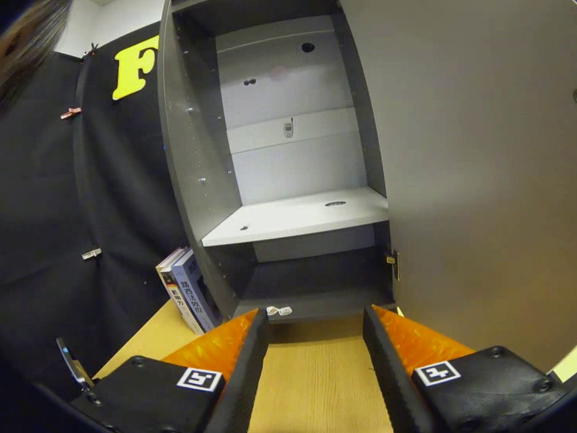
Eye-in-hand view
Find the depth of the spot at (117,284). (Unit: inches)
33.6 inches
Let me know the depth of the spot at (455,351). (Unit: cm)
7.6 centimeters
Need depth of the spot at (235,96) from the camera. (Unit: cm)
57.3 centimeters
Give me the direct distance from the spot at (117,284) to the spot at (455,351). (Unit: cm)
115.2 centimeters
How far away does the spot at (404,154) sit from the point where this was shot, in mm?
301 millimeters
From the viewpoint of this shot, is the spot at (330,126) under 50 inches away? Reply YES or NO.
YES
